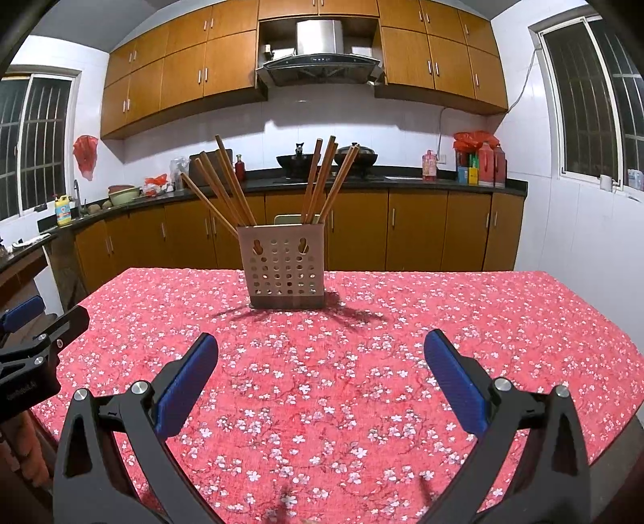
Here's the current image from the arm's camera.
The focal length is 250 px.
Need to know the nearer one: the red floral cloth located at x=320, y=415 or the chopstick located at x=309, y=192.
The red floral cloth.
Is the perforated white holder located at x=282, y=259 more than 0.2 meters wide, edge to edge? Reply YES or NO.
NO.
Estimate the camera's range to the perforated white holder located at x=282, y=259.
37.1 centimeters.
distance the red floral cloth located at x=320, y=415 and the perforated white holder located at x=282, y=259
23.0 centimeters.
